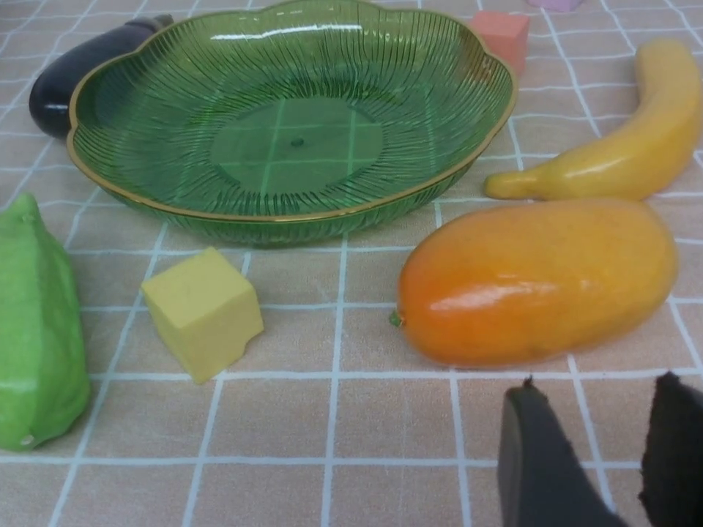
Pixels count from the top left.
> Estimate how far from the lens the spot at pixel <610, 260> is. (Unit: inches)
9.7 in
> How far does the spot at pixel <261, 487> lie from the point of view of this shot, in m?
0.237 m
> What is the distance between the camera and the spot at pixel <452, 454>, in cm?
24.2 cm
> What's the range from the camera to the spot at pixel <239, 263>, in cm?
32.7 cm
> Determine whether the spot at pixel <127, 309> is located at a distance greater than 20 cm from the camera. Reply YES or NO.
YES
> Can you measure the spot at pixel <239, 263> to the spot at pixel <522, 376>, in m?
0.144 m
